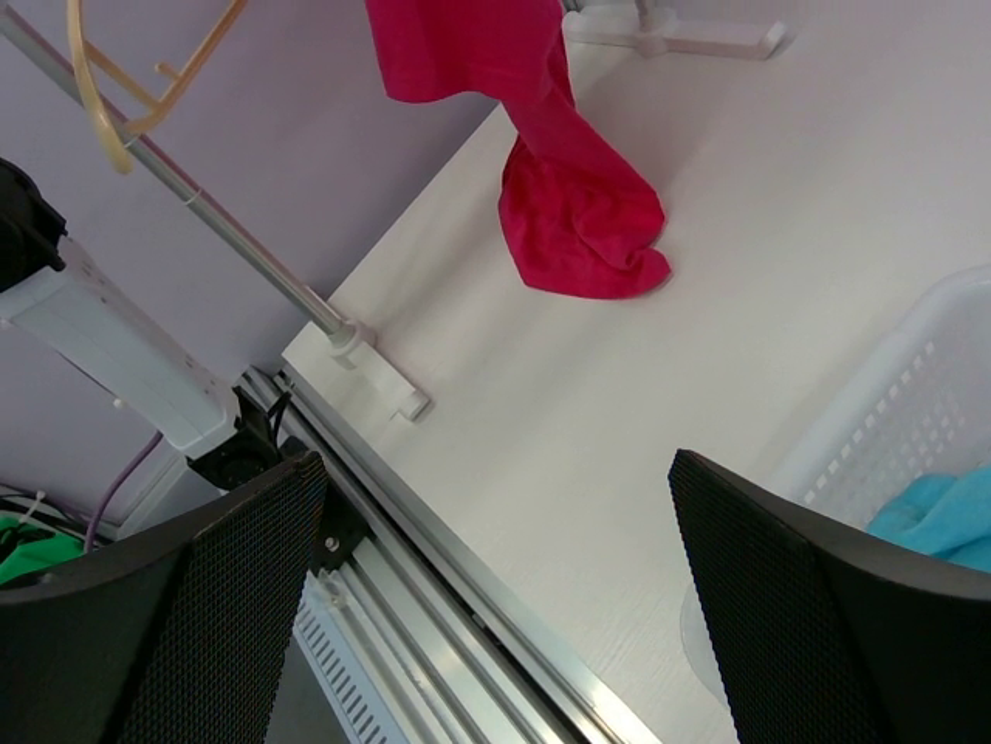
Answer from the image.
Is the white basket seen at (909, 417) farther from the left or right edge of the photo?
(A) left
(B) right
(A) left
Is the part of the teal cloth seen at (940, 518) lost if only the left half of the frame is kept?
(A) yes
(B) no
(A) yes
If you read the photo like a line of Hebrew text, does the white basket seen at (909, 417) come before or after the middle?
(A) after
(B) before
(B) before
